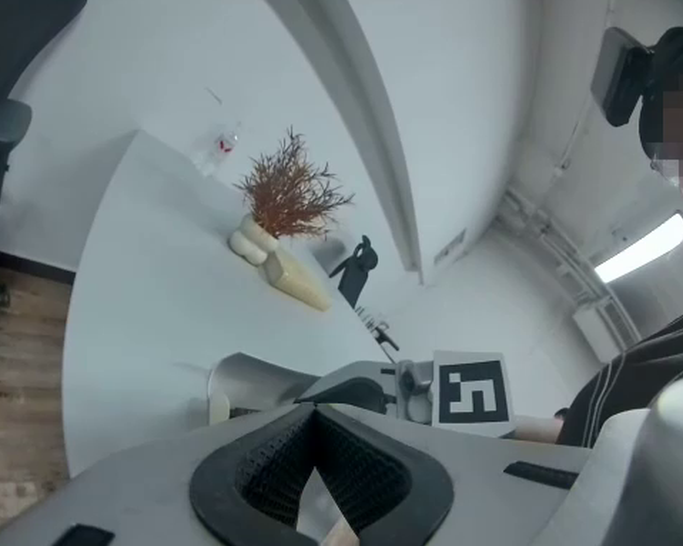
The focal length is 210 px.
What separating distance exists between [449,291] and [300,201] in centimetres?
322.5

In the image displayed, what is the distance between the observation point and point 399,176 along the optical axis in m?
1.290

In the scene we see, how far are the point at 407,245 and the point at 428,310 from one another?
136.1cm

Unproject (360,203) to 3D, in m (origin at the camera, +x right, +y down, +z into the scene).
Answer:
(0.124, -0.451, 1.386)

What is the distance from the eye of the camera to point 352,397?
0.204m

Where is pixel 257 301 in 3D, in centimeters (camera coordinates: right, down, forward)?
(-14.8, 4.9, 35.9)

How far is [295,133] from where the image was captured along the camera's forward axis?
82.0 cm

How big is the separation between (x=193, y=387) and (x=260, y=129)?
0.891m

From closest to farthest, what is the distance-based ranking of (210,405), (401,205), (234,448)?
(234,448) → (210,405) → (401,205)

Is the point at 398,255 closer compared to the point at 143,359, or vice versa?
the point at 143,359

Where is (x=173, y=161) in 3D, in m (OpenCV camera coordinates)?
(-0.477, -0.346, 0.492)

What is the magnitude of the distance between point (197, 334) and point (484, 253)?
3786mm

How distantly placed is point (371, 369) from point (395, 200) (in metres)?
1.554

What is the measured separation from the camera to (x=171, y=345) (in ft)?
0.513

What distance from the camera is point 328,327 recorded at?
0.576 meters

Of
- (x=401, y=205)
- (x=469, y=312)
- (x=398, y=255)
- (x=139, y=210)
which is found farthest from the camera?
(x=469, y=312)

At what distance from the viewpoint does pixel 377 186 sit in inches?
53.71

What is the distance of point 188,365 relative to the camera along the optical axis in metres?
0.158

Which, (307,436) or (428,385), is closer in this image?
(307,436)

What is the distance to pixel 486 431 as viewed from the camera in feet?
0.383

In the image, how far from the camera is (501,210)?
283.1cm

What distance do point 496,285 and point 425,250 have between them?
1.625 m
